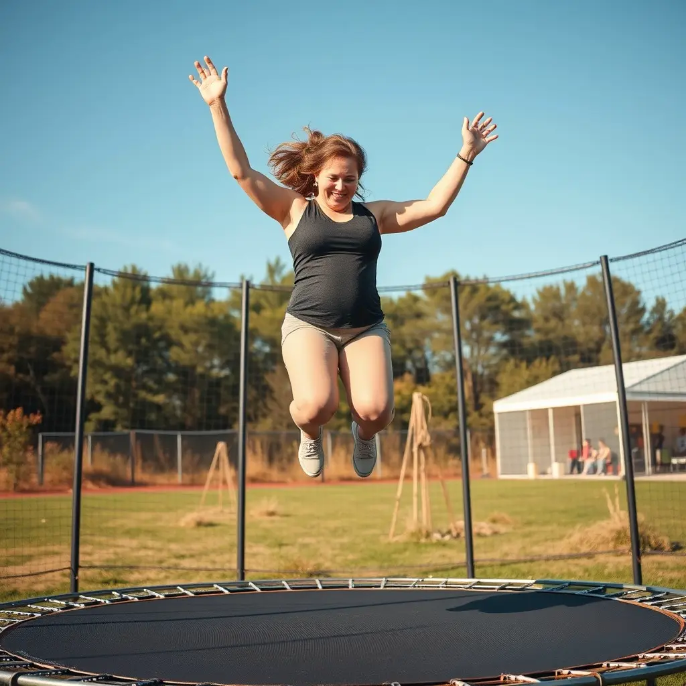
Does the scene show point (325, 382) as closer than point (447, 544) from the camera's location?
Yes

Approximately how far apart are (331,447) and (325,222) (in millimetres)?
12479

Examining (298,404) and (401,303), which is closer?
(298,404)

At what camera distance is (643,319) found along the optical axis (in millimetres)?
9156

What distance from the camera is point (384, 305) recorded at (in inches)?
744

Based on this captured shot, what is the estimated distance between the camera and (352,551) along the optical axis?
7.03m

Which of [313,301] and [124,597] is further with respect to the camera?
[124,597]

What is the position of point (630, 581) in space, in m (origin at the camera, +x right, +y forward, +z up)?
(1.76, 4.50, -1.46)

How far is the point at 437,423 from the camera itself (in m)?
15.4

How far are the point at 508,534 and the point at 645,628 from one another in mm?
5857

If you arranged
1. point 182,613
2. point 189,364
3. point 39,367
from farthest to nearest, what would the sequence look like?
point 189,364, point 39,367, point 182,613

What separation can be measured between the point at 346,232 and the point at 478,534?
609 centimetres

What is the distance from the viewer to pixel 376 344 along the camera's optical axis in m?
2.32

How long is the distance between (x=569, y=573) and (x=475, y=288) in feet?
36.4

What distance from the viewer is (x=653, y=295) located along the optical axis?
16.5 ft

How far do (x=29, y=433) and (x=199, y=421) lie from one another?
210 inches

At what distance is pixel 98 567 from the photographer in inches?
157

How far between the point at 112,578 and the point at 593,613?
144 inches

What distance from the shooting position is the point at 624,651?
6.07 ft

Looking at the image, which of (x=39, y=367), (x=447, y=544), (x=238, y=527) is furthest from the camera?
(x=39, y=367)

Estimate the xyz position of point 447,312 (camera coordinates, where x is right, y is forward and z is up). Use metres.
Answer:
(2.29, 16.12, 0.67)

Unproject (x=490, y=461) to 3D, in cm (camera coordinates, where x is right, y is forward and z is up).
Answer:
(268, 1331, -214)

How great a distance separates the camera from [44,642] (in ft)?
7.06
